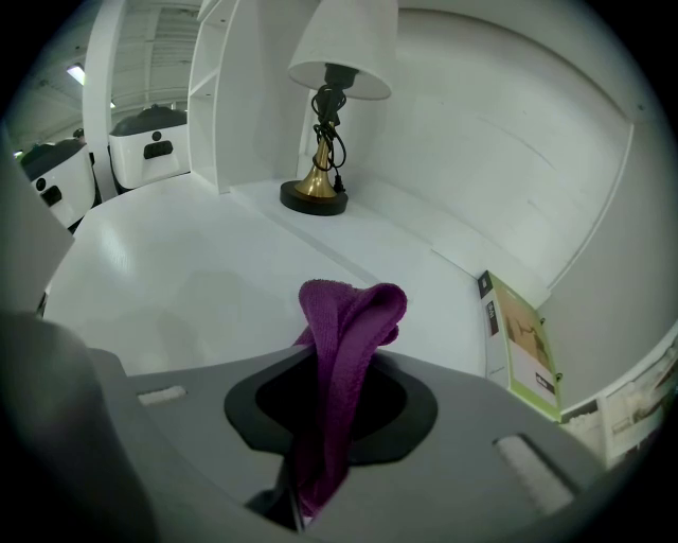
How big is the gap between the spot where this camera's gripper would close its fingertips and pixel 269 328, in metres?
0.052

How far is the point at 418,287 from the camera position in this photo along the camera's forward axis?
20.3 cm

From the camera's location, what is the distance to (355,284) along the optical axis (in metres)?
0.181

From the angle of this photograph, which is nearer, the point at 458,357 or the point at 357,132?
the point at 458,357

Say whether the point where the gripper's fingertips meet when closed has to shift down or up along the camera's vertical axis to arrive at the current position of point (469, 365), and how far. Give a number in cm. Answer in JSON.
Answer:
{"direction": "down", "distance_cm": 5.5}

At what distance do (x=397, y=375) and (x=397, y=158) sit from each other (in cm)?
36.2

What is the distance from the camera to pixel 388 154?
287 mm

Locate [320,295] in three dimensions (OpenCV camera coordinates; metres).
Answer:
(-0.010, 0.018, 0.100)

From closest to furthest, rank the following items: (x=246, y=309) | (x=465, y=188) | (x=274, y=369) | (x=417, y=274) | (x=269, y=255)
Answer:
(x=274, y=369) < (x=246, y=309) < (x=269, y=255) < (x=417, y=274) < (x=465, y=188)

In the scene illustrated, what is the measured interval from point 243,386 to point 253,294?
0.339 feet

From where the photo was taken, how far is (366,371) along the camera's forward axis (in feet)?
0.260

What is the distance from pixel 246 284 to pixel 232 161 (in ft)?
0.947

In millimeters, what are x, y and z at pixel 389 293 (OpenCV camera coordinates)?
(34, 17, 101)

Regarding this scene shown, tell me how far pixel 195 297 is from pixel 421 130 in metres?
0.426

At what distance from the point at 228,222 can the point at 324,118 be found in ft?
0.730

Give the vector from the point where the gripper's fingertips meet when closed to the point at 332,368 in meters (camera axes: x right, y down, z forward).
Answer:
(0.004, 0.005, -0.024)

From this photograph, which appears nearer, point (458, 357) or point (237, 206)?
point (458, 357)

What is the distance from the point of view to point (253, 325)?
0.122 metres

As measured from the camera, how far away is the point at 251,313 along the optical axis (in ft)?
0.421

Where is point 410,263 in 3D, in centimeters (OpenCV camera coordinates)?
(10.9, -0.5, 22.4)

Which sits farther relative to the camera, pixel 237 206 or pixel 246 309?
pixel 237 206

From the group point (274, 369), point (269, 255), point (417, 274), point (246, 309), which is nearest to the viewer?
point (274, 369)

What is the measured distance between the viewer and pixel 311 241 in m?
0.215

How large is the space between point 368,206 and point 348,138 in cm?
17.1

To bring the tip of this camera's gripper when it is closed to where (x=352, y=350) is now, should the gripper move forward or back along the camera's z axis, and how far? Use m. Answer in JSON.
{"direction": "back", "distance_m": 0.024}

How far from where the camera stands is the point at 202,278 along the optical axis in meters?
0.139

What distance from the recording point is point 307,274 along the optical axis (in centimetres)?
17.7
